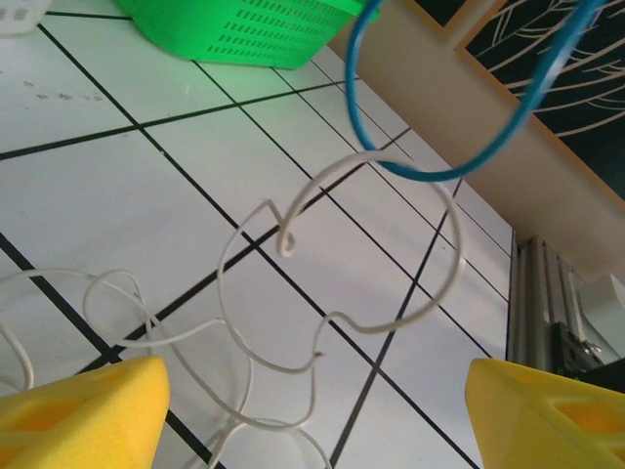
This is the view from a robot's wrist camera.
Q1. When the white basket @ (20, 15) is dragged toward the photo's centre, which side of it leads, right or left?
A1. right

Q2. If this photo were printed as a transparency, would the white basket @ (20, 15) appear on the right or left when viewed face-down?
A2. right

